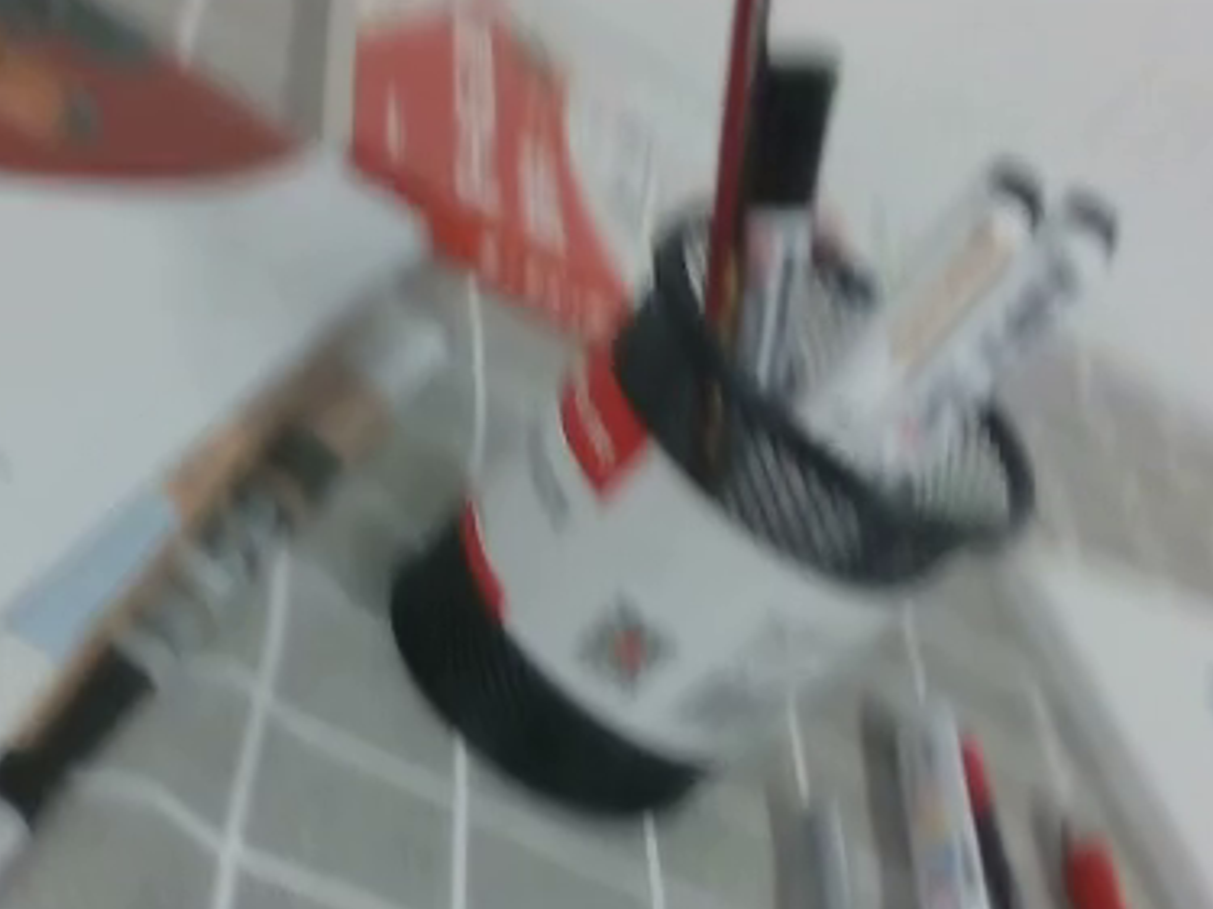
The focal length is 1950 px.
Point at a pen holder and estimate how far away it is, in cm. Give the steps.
Pixel: (667, 561)
Opposite edges: (537, 423), (842, 664)
Apparent size = √((842 − 537)² + (664 − 423)²) = 389 px
Actual size ≈ 7.5 cm
Depth = focal length × actual size / apparent size = 1950 × 7.5 / 389 = 37.6 cm
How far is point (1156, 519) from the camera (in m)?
0.70
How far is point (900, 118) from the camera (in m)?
0.73
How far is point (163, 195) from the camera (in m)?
0.45
